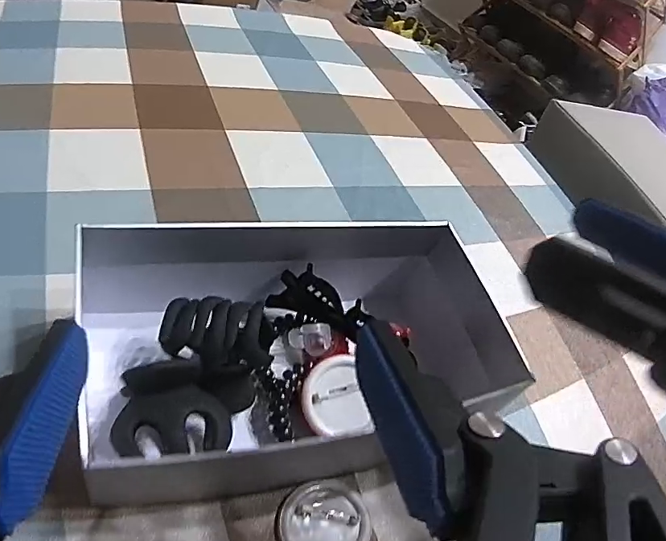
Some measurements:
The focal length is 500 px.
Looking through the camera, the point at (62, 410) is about 8.6 cm away.
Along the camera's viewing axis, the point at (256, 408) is 22.0 cm out.
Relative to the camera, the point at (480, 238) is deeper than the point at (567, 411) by 8.3 cm.
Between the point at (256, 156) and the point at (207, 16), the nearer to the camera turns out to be the point at (256, 156).
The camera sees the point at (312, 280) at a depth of 23.5 cm.
